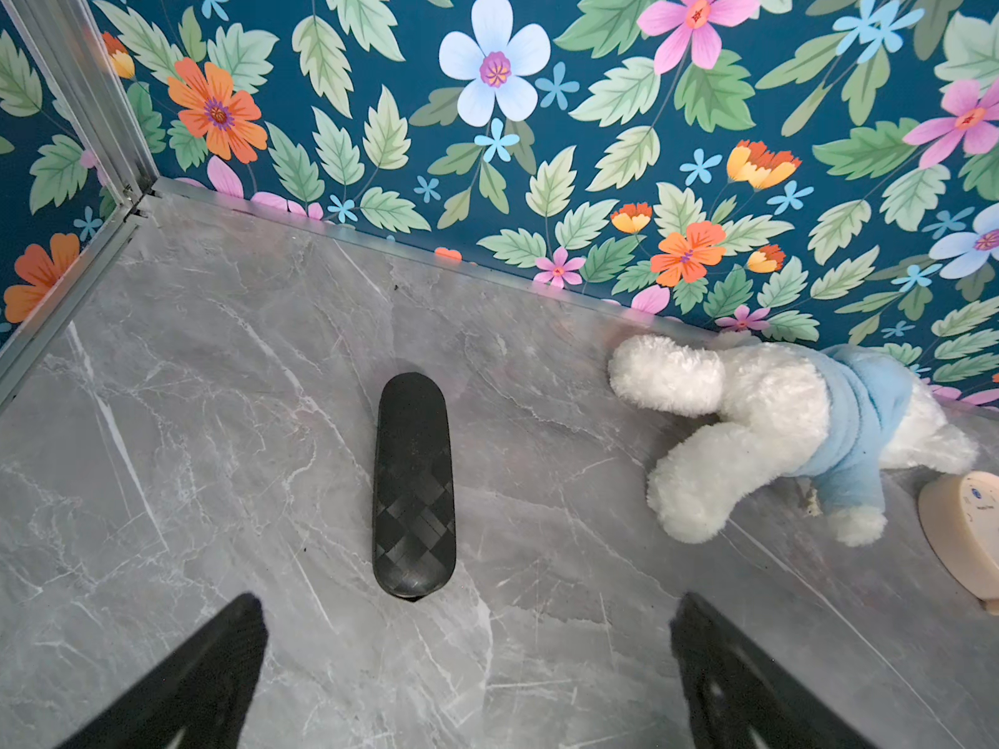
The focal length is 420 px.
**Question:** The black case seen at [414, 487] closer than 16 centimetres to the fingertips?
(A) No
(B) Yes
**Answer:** A

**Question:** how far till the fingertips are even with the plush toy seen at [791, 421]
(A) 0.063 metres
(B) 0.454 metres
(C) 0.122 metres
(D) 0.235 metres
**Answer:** D

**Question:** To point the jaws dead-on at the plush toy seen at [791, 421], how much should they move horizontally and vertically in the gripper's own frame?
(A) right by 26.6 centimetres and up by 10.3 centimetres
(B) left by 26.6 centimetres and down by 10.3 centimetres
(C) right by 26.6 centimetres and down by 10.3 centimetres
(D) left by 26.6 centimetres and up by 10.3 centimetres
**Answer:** C

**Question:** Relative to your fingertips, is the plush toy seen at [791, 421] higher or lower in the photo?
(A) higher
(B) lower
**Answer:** A

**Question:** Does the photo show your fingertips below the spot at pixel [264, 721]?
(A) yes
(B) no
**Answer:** B

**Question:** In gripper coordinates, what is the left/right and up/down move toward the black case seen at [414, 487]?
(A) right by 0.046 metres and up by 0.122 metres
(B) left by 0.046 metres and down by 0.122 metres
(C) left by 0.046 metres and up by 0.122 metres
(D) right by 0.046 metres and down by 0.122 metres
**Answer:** B

